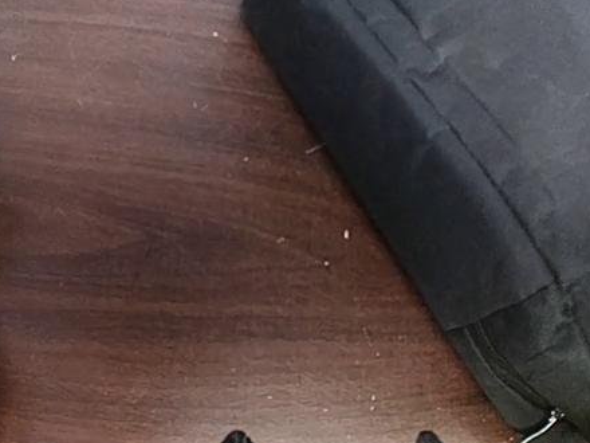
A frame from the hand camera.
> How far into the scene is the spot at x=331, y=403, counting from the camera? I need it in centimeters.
22.7 cm.
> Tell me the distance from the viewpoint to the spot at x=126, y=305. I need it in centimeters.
21.3 cm.
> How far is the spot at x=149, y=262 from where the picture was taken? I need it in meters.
0.223 m.
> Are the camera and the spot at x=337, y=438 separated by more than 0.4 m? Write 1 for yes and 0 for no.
0
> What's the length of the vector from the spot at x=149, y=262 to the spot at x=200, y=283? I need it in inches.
1.1 in.
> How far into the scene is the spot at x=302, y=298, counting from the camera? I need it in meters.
0.240 m.
